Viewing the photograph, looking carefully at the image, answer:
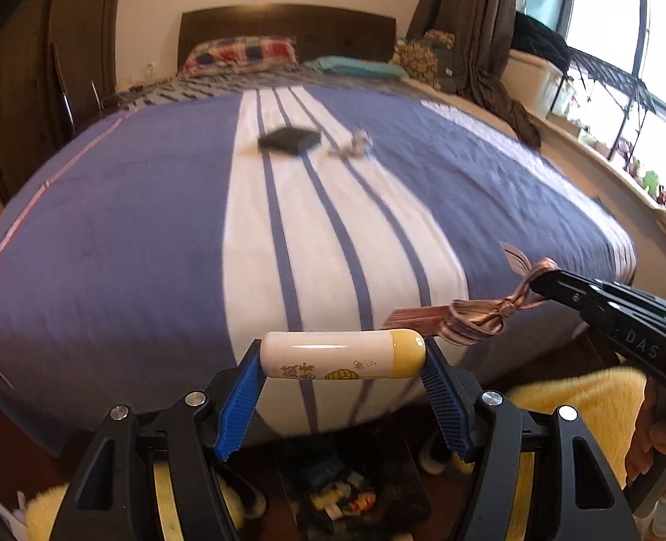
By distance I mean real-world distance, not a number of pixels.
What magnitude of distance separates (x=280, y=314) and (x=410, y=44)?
2.058m

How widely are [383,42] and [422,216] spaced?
6.542 feet

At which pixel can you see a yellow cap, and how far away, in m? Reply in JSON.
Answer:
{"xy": [408, 354], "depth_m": 0.101}

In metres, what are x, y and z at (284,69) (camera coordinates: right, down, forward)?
(-0.274, -1.085, 1.221)

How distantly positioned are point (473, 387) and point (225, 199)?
276 millimetres

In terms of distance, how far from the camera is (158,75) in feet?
4.246

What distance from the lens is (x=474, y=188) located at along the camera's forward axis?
338 mm

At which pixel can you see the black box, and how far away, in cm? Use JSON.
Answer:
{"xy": [290, 140], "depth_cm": 35.9}

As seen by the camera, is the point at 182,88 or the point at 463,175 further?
the point at 182,88

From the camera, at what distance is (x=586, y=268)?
0.945ft

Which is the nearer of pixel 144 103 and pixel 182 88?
pixel 144 103

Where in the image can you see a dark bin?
(417, 493)

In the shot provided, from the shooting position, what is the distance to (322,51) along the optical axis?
4.791ft

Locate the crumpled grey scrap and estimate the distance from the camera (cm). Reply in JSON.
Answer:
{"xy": [356, 144], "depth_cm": 37.2}

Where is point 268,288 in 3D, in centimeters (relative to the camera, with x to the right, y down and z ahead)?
(-4.6, 1.3, 20.0)

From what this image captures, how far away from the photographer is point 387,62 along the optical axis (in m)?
1.587

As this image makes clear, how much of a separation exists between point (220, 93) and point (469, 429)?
1.095 meters

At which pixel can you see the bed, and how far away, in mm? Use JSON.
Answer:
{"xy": [117, 252], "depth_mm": 206}

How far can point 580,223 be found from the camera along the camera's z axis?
1.175ft

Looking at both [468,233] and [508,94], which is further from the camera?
[508,94]

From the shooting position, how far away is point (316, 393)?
0.729 feet

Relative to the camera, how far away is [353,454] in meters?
0.502
